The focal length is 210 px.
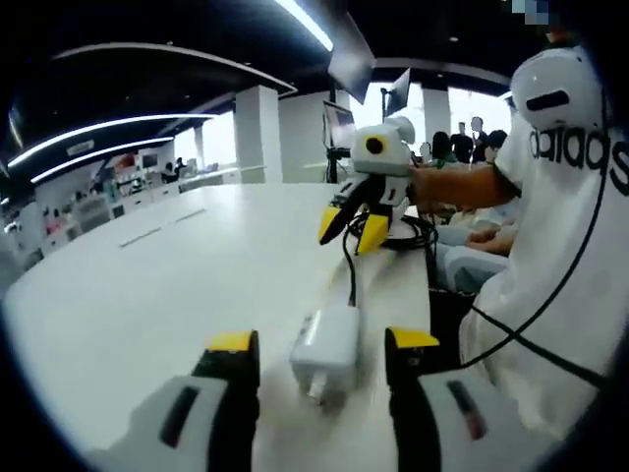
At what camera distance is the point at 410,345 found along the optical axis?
79mm

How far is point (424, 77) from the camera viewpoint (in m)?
3.09

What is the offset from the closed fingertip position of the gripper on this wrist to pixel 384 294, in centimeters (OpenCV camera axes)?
(6.6, 0.7, 6.4)

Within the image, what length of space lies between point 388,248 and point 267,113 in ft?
15.52

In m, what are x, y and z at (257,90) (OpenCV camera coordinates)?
(-1.356, -3.147, 3.566)

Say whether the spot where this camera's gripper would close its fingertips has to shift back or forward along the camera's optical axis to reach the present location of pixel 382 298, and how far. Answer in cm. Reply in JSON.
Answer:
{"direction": "forward", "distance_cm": 5.9}

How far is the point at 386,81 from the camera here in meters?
3.38

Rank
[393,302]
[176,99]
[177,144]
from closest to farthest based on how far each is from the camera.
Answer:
[393,302] → [176,99] → [177,144]

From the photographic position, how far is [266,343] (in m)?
0.14

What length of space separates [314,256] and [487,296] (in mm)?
295

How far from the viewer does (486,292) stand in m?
0.26

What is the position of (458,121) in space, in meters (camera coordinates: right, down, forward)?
(3.090, -2.529, 3.302)

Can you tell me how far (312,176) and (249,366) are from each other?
17.422 ft

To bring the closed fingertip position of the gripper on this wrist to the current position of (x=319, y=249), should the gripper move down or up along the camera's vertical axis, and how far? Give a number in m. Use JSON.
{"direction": "up", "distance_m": 0.031}

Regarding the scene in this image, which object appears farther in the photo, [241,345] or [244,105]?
[244,105]

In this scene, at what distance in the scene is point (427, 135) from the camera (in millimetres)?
3741

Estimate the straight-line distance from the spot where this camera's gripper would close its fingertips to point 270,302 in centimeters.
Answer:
7.6

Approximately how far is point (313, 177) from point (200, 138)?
378.3 centimetres

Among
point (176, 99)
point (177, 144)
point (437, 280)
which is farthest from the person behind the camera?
point (177, 144)

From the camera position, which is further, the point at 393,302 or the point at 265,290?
the point at 265,290

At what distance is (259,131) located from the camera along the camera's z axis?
3.89 meters

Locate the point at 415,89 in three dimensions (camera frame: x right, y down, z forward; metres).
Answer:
(2.136, -3.236, 3.399)

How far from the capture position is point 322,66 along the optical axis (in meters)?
3.15

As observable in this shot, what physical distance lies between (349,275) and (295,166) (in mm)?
5359

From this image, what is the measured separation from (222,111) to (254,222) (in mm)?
6039

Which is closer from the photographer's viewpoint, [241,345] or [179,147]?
[241,345]

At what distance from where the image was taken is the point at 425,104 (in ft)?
11.37
